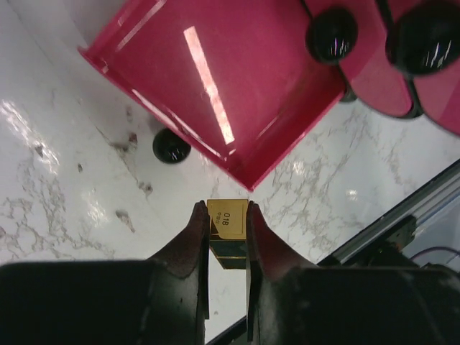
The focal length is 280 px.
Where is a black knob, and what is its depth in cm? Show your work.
Pixel: (333, 31)
Edge pixels: (311, 24), (353, 45)
Size in pixels = √((353 - 311)² + (45 - 24)²) = 47 px
Actual size ≈ 2.8 cm
Depth = focal length · actual size / size in pixels = 280 · 2.8 / 47 = 16.7 cm
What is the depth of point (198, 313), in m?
0.06
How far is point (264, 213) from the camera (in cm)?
34.2
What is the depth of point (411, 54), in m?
0.12
